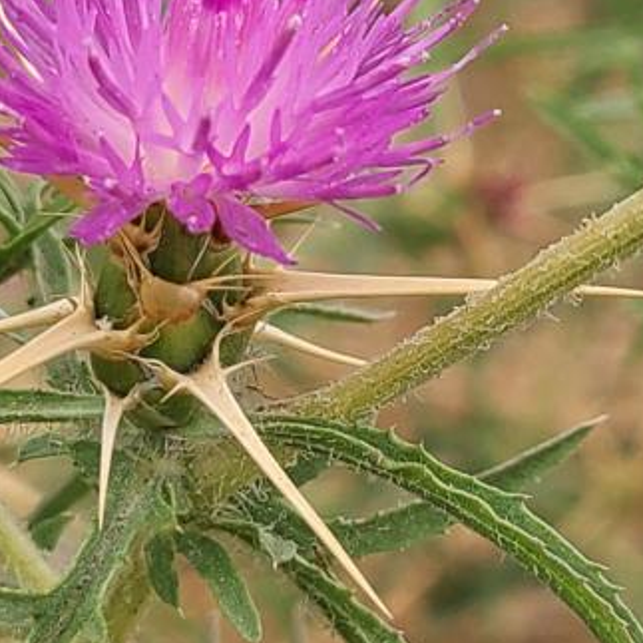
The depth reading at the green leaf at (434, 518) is 14 cm.
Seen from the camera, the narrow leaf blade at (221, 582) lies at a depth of 13 cm.
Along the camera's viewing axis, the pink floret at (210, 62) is 12 cm out.
